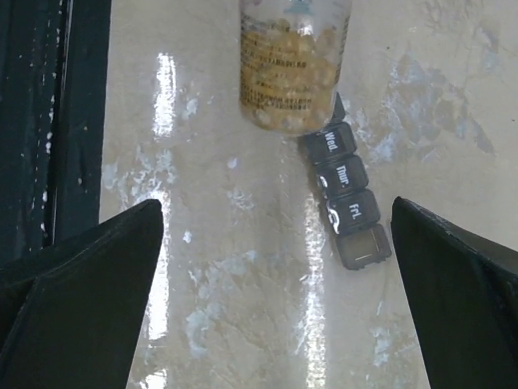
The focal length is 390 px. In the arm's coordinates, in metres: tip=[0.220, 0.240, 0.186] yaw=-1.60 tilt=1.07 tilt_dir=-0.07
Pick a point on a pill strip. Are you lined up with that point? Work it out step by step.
Pill strip: pixel (350, 206)
Where the gripper would land if lowered straight down: (262, 223)
Gap right in the image ≈ 0.068 m
Gap up in the image ≈ 0.012 m
Image right, in the arm's axes = (cos(yaw), sin(yaw)) = (cos(-1.60), sin(-1.60)) = (-0.029, -1.000)
Image up, in the arm's axes = (-sin(yaw), cos(yaw)) = (1.000, -0.029)
Move = gap right × image right + gap up × image up = 0.068 × (-0.029, -1.000) + 0.012 × (1.000, -0.029) = (0.010, -0.068) m
Target = tip + move = (0.220, 0.240) + (0.010, -0.068) = (0.230, 0.172) m
Length of the move = √(0.010² + (-0.068)²) = 0.069 m
Lined up (within 0.02 m)? 0.069 ≥ 0.02, so no
